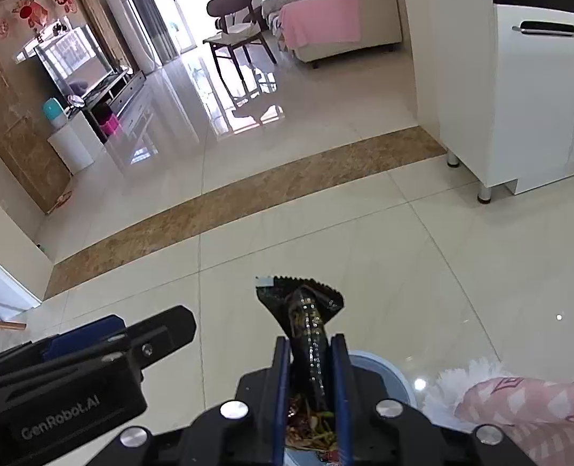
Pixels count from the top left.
| depth at pixel (294, 150) | 1.53 m |
| camera depth of pixel (112, 172) | 2.16 m |
| Distance (pixel (282, 355), pixel (390, 36)) | 2.68 m |
| camera depth of pixel (371, 438) | 0.06 m |
| pixel (184, 29) compared to pixel (282, 355), nearer | Pixel (282, 355) |
